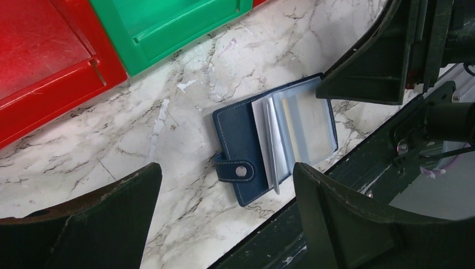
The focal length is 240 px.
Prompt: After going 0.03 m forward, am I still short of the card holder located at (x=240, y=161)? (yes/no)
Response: Yes

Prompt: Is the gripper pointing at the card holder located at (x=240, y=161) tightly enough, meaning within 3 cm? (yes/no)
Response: No

